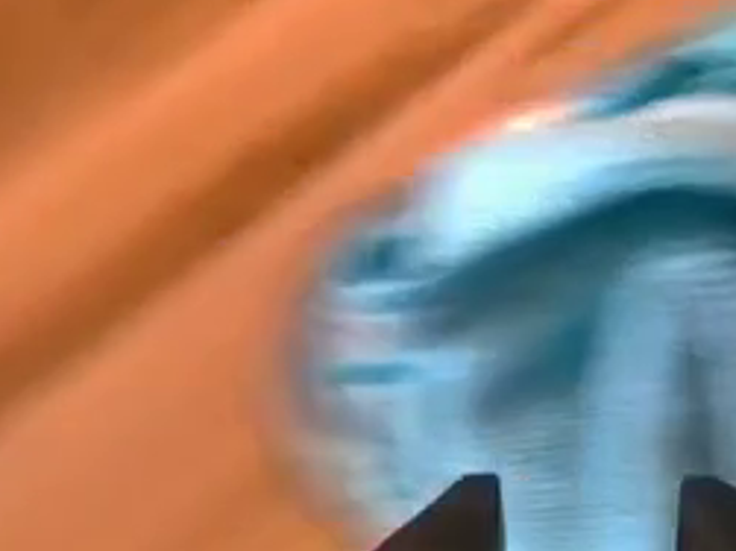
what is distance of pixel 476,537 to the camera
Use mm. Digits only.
84
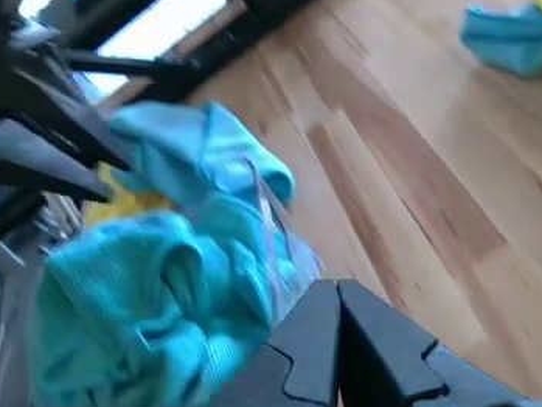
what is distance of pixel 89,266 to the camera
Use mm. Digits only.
344
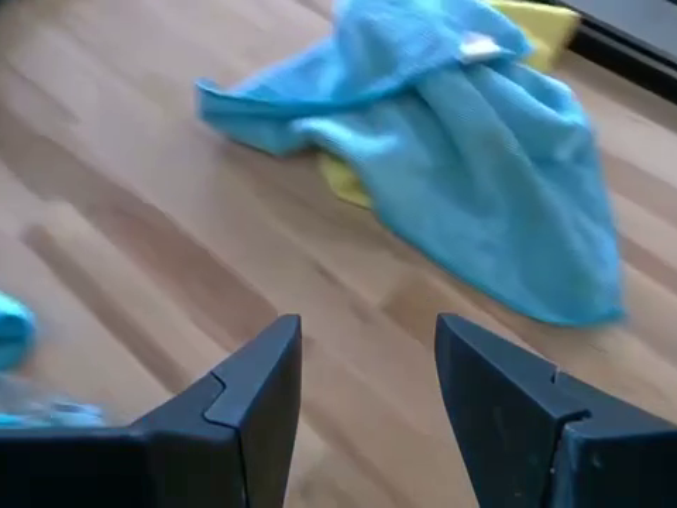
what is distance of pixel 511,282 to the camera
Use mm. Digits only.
311
